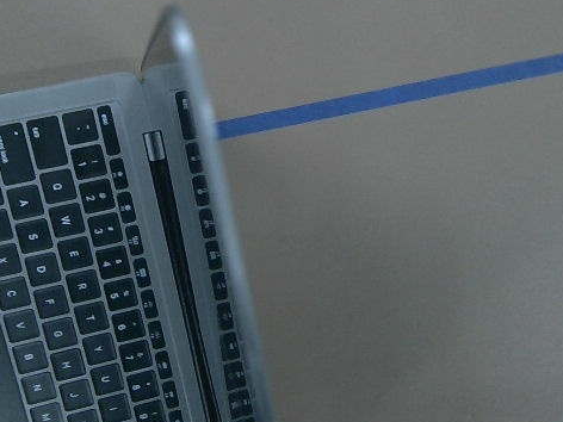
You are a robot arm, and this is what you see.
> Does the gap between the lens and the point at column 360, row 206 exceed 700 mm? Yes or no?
no
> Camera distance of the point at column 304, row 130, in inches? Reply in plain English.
The depth of the point at column 304, row 130 is 12.0 in.
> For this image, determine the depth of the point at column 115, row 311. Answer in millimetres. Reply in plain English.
Seen from the camera, the point at column 115, row 311 lies at a depth of 283 mm.
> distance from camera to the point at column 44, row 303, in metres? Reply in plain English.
Looking through the camera, the point at column 44, row 303 is about 0.276 m away.
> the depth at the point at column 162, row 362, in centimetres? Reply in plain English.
Relative to the camera, the point at column 162, row 362 sits at a depth of 29.2 cm.
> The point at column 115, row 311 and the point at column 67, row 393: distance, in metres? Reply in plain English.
Between the point at column 115, row 311 and the point at column 67, row 393, the distance is 0.051 m.
